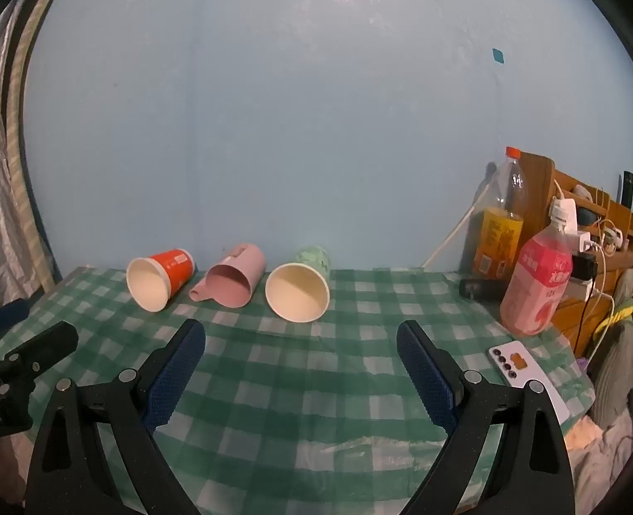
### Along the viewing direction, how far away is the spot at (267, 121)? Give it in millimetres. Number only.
358

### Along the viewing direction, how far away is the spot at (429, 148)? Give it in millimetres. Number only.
384

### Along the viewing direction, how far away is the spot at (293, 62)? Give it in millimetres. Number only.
316

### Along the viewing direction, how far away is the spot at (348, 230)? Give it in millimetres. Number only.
445

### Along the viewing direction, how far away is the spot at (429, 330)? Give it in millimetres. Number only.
331

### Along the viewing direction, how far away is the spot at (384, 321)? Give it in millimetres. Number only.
355

